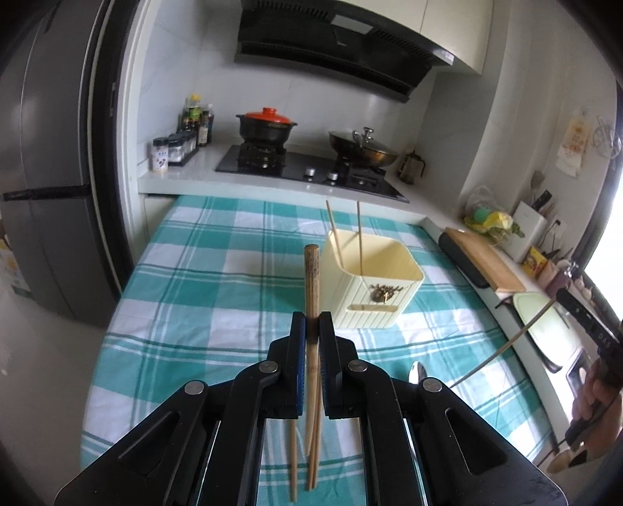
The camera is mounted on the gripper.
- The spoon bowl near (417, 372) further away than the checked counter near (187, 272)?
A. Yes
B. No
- B
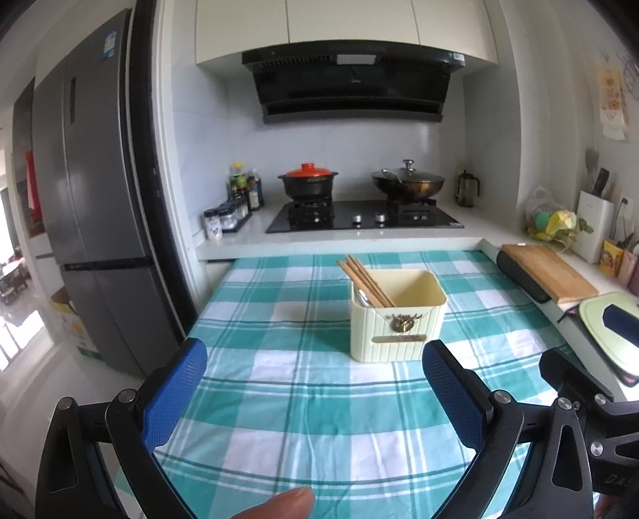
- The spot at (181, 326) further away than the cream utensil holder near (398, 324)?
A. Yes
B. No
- A
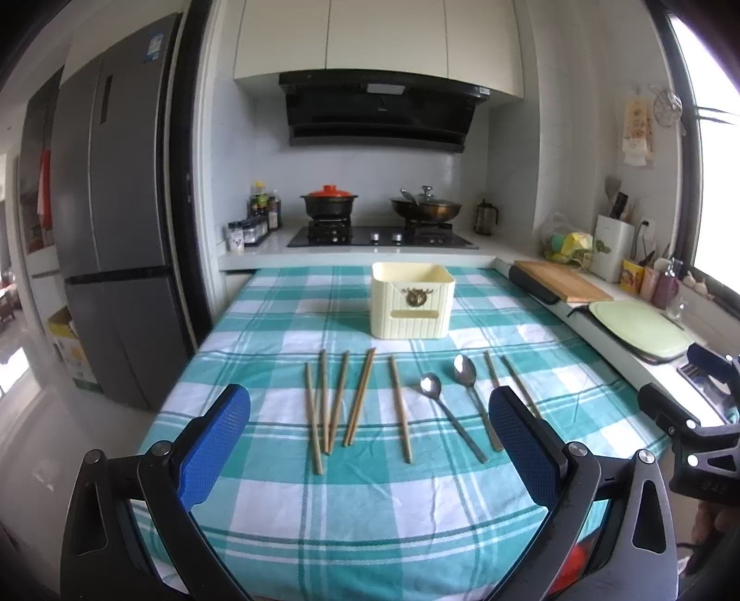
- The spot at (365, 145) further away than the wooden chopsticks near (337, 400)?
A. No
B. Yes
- B
